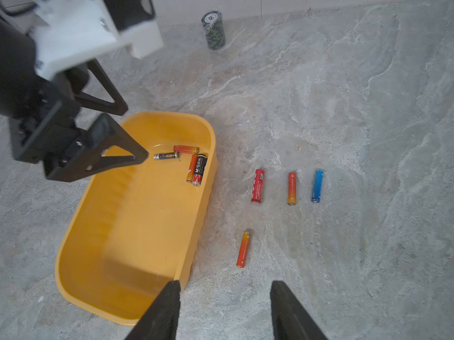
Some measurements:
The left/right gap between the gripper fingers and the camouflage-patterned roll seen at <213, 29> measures 2.5 cm left.
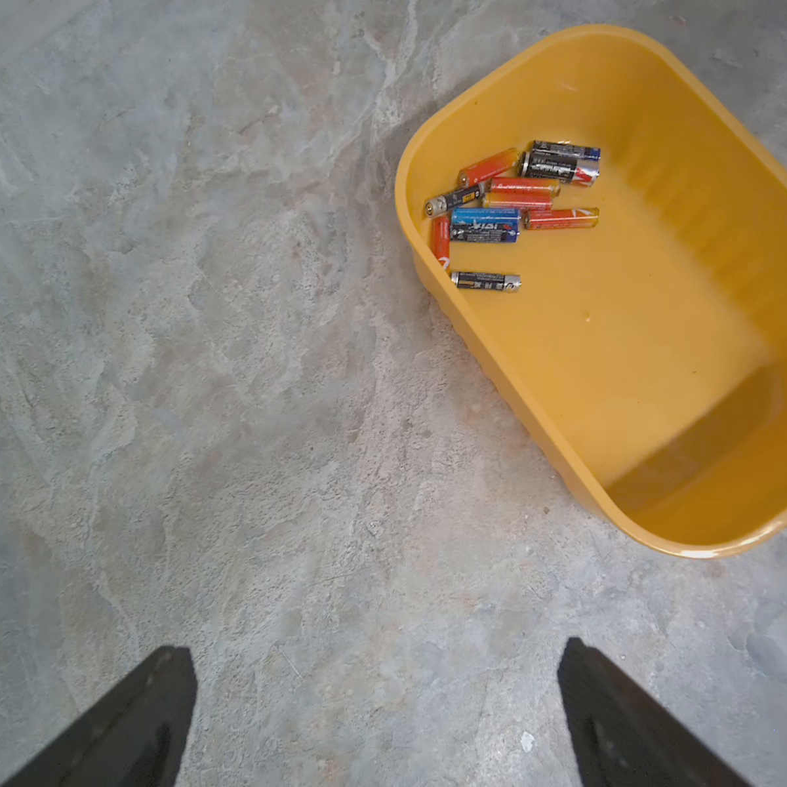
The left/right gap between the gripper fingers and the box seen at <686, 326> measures 18.1 cm right.
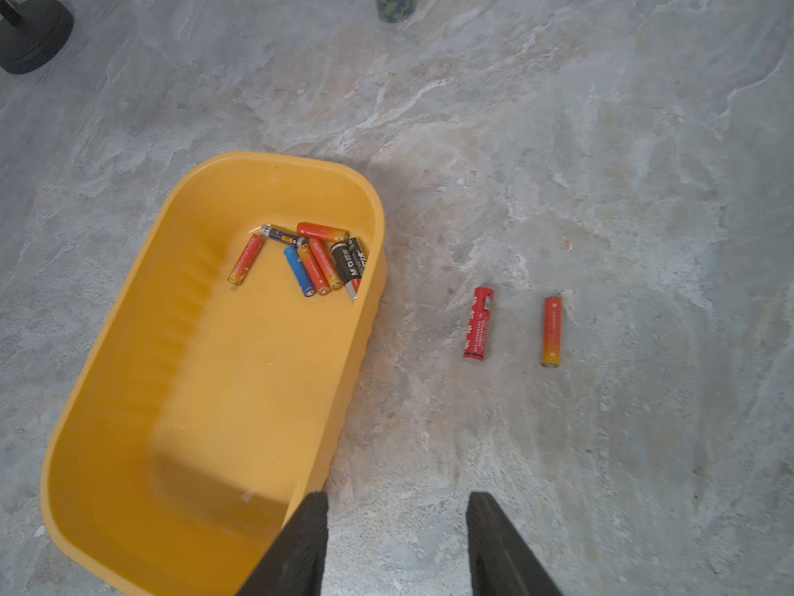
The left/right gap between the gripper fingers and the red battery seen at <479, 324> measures 5.5 cm right.
